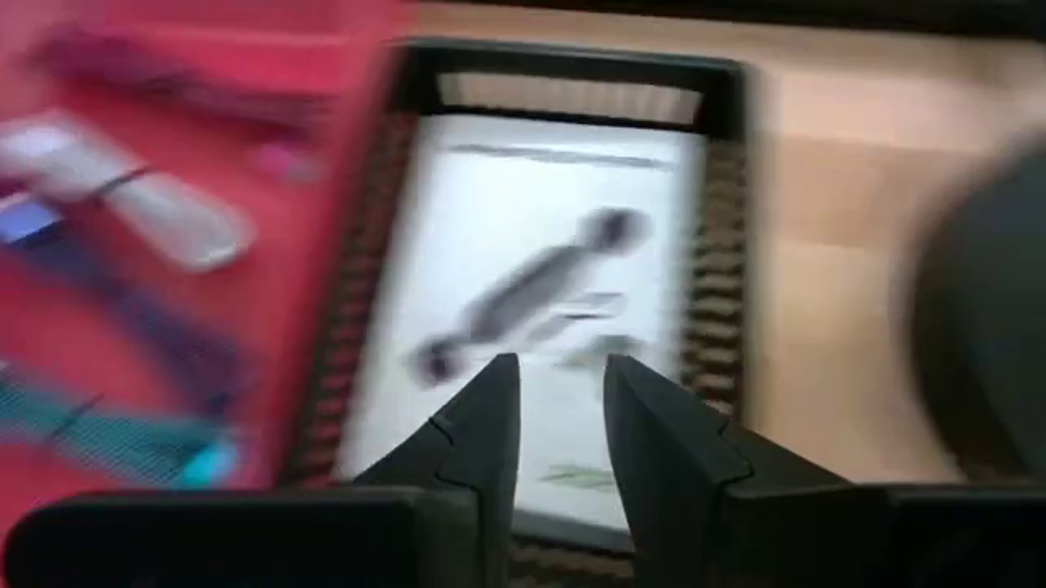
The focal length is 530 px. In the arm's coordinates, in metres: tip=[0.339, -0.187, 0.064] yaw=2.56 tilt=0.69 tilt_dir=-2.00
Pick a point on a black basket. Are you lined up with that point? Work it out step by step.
Black basket: pixel (445, 67)
Where the gripper would land if lowered vertically: (580, 414)
Error right in the image ~ -0.042 m
Error up in the image ~ 0.117 m
Image right, in the arm's axes = (cos(yaw), sin(yaw)) = (cos(2.56), sin(2.56)) = (-0.836, 0.549)
Image up, in the arm's axes = (-sin(yaw), cos(yaw)) = (-0.549, -0.836)
Move = error right * image right + error up * image up = -0.042 * (-0.836, 0.549) + 0.117 * (-0.549, -0.836) = (-0.029, -0.121) m
Goal = tip + move = (0.339, -0.187) + (-0.029, -0.121) = (0.310, -0.308) m
Length of the move = sqrt((-0.029)**2 + (-0.121)**2) = 0.124 m
Lined up (within 0.02 m)? 0.124 >= 0.02, so no
